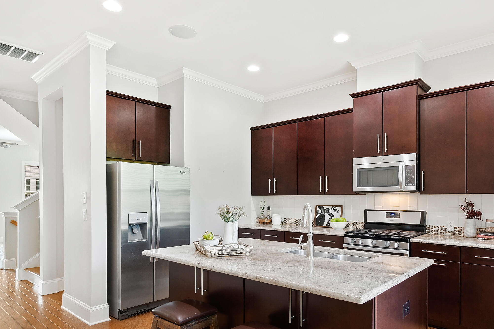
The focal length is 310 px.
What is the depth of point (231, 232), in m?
2.654
